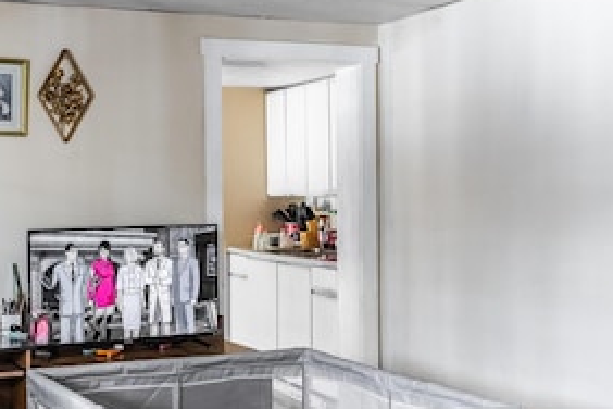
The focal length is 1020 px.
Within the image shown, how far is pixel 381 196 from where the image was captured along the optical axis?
536 centimetres

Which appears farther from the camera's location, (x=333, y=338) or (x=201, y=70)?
(x=333, y=338)

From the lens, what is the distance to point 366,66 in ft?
17.6

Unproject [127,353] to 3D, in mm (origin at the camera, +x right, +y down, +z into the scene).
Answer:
(-815, 678, 4573)

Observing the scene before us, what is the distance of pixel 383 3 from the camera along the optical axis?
4.82 metres

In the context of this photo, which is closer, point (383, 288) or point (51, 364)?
point (51, 364)

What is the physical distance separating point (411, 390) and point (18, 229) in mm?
1959

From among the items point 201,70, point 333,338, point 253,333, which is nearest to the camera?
point 201,70

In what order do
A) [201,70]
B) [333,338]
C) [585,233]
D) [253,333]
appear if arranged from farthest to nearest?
[253,333] → [333,338] → [201,70] → [585,233]

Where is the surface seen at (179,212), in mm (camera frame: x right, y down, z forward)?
(-625, 37, 4969)

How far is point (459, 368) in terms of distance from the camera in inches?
191

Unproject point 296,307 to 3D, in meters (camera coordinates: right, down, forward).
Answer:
(-0.07, 0.70, 6.90)

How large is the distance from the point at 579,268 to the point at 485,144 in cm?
76

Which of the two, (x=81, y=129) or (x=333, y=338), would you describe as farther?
(x=333, y=338)

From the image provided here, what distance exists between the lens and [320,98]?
7.13 m

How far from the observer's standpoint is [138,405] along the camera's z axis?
4098mm

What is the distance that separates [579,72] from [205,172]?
1.81 meters

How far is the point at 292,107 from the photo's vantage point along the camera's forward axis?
7569 millimetres

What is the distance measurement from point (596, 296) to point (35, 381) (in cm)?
221

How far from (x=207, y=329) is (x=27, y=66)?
1.49 metres

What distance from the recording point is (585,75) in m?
4.16

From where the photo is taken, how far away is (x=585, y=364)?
417 centimetres

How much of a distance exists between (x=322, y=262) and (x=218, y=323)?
1.76m
